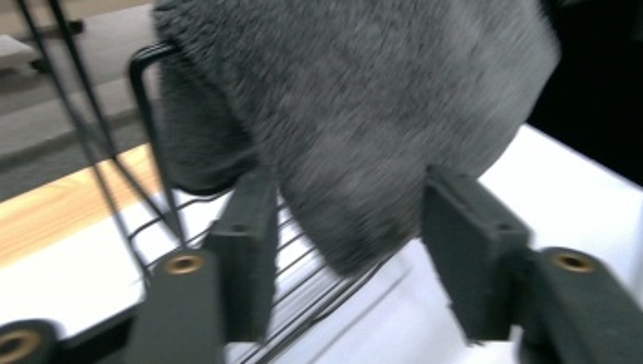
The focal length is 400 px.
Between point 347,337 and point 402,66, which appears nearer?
point 402,66

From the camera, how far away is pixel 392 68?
0.436 feet

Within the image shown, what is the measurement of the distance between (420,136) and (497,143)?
36 millimetres

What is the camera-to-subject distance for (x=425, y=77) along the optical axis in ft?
0.452

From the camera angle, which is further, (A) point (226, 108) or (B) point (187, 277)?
(A) point (226, 108)

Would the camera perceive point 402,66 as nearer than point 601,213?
Yes

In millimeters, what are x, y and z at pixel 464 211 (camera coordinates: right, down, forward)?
(29, 6, 82)

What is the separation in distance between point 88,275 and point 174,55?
0.291m

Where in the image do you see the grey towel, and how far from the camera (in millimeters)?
(352, 92), 131 millimeters

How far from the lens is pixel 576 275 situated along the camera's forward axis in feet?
0.208

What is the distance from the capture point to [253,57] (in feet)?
0.381

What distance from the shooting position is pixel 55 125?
4.316 feet

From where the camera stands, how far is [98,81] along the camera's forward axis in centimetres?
151.0

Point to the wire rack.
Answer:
(151, 138)

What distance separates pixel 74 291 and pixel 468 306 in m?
0.338

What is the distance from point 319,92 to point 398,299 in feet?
0.879

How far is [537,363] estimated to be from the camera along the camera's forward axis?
6.6 centimetres

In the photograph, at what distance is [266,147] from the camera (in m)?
0.126

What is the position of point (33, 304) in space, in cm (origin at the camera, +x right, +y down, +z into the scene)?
(-22.8, 9.7, 30.8)
